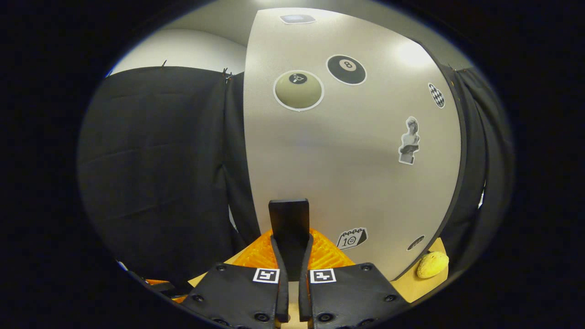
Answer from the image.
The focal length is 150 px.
[request] I want to know how far the spot at (x=240, y=70) is from the camera. (Unit: cm) No need to be exact. Format: JSON
[reply] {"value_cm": 75}
[request] The spot at (x=286, y=161) to the spot at (x=234, y=121), how far in cm? No need to be exact. Format: JSON
[reply] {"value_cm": 62}
[request] Give me the range from the camera to the spot at (x=284, y=170). (Unit: cm) No need to be exact. Format: JSON
[reply] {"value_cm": 12}
[request] What's the difference between how far the spot at (x=234, y=121) is and how far the spot at (x=272, y=66) is from the camera in cm? No need to be exact. Format: JSON
[reply] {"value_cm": 52}
[request] Is it more than 20 centimetres from the camera to the spot at (x=286, y=161)? Format: JSON
[reply] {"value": false}
